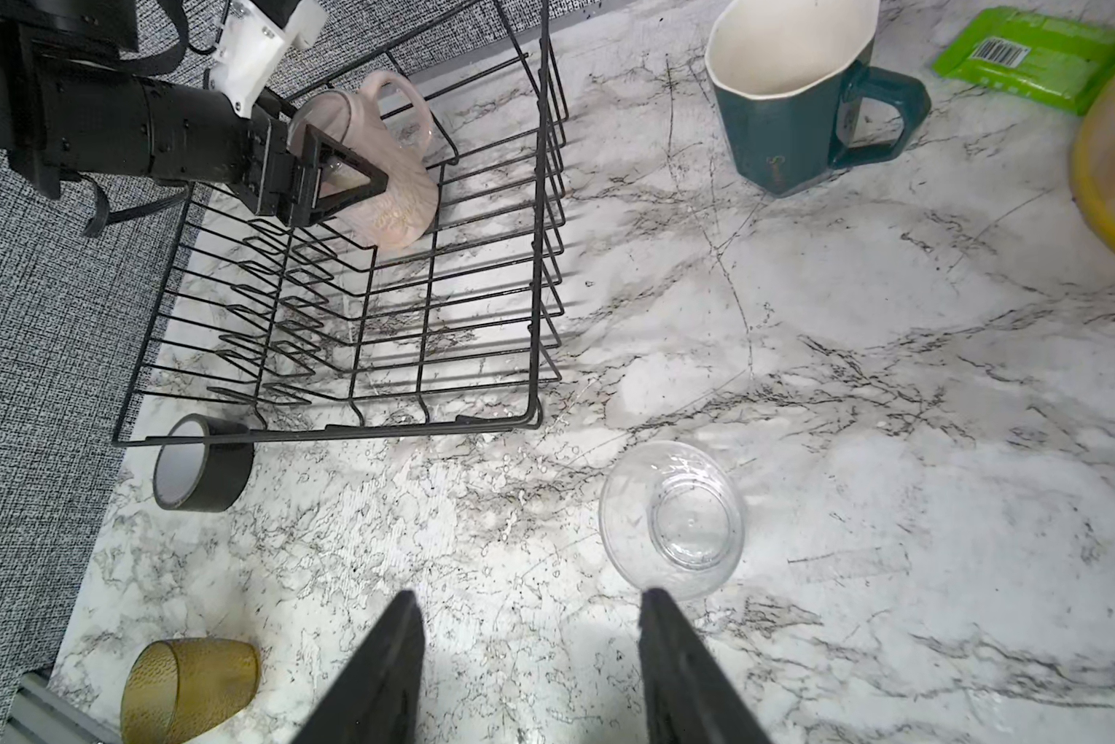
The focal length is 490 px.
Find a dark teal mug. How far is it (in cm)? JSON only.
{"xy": [781, 70], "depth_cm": 31.1}
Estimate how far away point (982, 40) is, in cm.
31.3
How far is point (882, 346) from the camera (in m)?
0.298
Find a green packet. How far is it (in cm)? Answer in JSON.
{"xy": [1043, 57], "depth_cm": 29.3}
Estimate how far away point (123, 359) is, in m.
0.729
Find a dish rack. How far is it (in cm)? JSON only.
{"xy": [315, 337], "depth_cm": 55.9}
